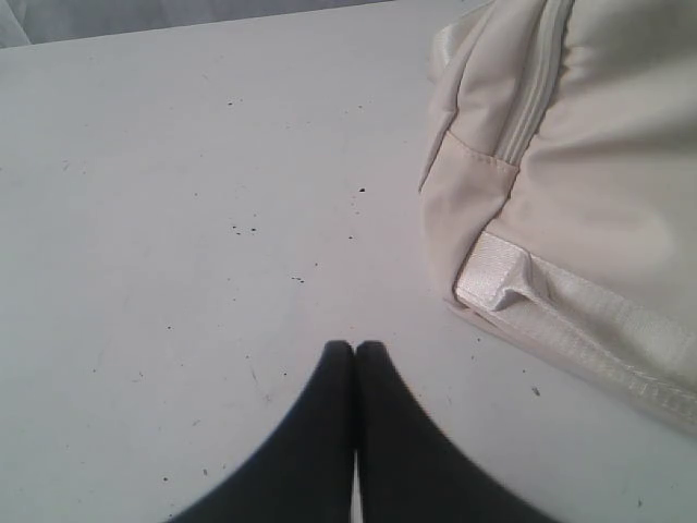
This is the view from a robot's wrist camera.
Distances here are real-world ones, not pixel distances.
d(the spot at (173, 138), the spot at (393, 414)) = 17.1 in.
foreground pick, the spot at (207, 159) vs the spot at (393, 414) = The spot at (393, 414).
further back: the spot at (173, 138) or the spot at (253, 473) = The spot at (173, 138).
